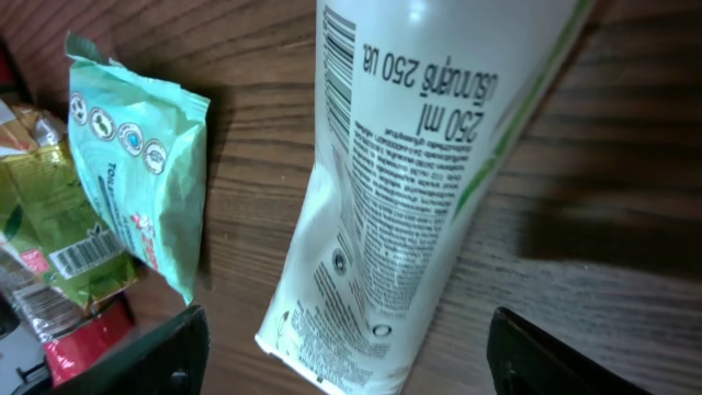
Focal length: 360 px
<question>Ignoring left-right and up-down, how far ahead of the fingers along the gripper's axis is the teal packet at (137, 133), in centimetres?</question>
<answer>Something like 7.1 cm.</answer>
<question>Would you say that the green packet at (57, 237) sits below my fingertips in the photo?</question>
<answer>No.</answer>
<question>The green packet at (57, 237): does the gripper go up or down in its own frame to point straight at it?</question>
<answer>Shift down.</answer>
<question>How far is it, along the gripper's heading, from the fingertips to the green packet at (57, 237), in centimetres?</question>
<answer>Still 11.6 cm.</answer>
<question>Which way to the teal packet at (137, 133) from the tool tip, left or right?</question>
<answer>Left, judging by the image.</answer>
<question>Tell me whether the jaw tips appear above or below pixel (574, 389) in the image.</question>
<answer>In the image, the jaw tips are above pixel (574, 389).</answer>
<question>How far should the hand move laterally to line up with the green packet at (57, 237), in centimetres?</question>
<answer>From here, 18.2 cm left.</answer>
